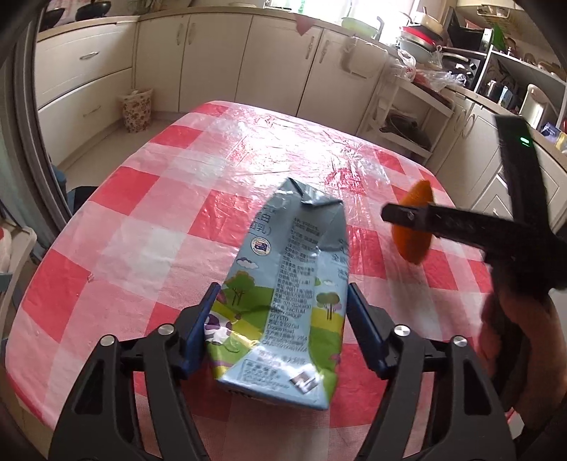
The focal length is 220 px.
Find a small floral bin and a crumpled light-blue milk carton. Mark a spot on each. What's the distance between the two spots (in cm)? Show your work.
Small floral bin: at (136, 110), depth ≈ 91.6 cm
Crumpled light-blue milk carton: at (284, 248), depth ≈ 10.8 cm
Gap across the image ≈ 109.7 cm
Depth gap = 91.6 − 10.8 = 80.8 cm
Straight-line distance = √(gap across the image² + depth gap²) = √(109.7² + 80.8²) = 136.2 cm
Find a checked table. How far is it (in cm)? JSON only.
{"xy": [142, 248], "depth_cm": 12.5}
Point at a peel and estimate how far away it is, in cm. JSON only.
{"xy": [413, 241], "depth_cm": 16.2}
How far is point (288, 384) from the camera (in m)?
0.066
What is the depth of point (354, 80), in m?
0.910
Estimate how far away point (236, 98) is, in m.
1.063
